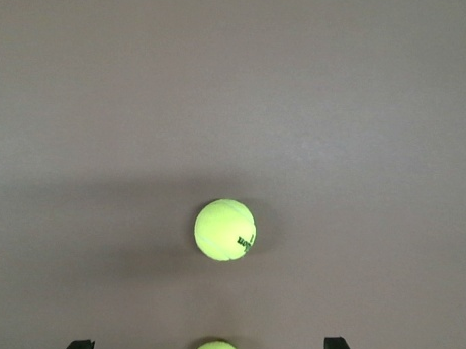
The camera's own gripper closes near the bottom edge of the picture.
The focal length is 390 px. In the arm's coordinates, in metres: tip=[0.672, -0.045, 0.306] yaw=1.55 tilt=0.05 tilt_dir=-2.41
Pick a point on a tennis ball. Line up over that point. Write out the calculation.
Tennis ball: pixel (224, 227)
Going straight down, the gripper lands at: (230, 240)
Gap right in the image ≈ -0.005 m
Gap up in the image ≈ 0.015 m
Image right, in the arm's axes = (cos(yaw), sin(yaw)) = (cos(1.55), sin(1.55)) = (0.021, 1.000)
Image up, in the arm's axes = (-sin(yaw), cos(yaw)) = (-1.000, 0.021)
Move = gap right × image right + gap up × image up = -0.005 × (0.021, 1.000) + 0.015 × (-1.000, 0.021) = (-0.015, -0.005) m
New position = tip + move = (0.672, -0.045) + (-0.015, -0.005) = (0.657, -0.050) m
Length of the move = √((-0.015)² + (-0.005)²) = 0.016 m
Lined up already (within 0.02 m)? 0.016 < 0.02, so yes
